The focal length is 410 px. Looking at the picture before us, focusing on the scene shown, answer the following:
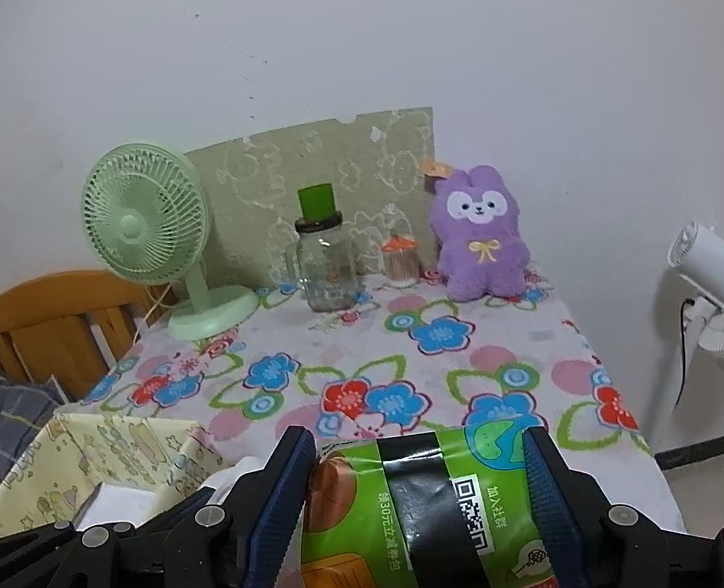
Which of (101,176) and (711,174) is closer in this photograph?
(101,176)

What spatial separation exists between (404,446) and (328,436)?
0.929 feet

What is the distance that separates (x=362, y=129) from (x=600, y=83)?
1.366 ft

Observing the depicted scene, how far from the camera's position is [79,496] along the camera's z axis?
0.30 metres

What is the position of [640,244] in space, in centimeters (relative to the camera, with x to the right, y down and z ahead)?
(52.4, -10.7, 65.1)

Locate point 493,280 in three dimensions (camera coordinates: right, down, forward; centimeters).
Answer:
(18.4, -2.1, 56.2)

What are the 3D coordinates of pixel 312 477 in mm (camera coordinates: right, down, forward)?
(-15, 51, 107)

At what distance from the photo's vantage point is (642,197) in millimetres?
615

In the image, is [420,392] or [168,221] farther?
[168,221]

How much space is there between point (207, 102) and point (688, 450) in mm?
1474

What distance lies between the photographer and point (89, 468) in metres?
0.32

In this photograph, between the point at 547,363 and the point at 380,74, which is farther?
the point at 380,74

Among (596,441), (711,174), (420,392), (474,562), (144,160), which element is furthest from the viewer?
(711,174)

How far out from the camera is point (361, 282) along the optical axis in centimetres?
70.2

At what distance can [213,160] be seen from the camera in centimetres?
68.8

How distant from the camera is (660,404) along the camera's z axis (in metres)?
0.79

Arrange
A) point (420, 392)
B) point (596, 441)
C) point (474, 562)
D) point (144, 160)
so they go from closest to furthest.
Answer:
point (474, 562)
point (596, 441)
point (420, 392)
point (144, 160)

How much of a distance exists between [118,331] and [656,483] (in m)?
0.99

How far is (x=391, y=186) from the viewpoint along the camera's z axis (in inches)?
26.70

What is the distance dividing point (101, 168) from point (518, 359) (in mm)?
603

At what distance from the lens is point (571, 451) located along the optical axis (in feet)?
0.97

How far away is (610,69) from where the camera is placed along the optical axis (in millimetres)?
533

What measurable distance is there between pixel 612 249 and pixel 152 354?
82.9 centimetres
